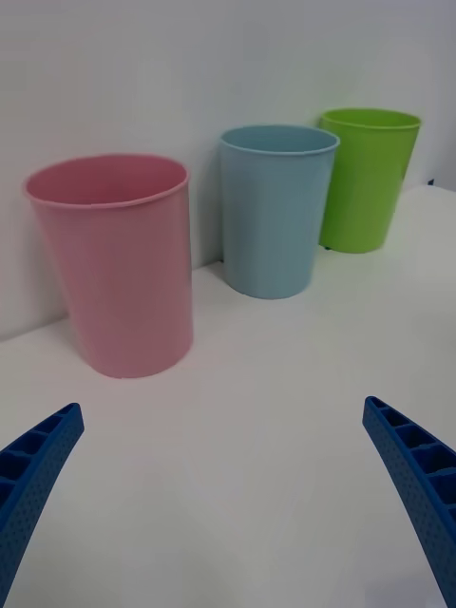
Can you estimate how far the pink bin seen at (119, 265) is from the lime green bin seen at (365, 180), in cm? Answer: Roughly 45.8 cm.
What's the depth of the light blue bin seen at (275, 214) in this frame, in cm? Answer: About 49.8 cm.
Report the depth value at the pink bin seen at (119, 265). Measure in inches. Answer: I'd estimate 14.1 in.
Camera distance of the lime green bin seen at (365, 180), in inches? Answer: Depth: 24.4 in.
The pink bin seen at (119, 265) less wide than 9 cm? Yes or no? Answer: no
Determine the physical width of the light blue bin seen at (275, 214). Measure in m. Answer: I'd say 0.149 m.
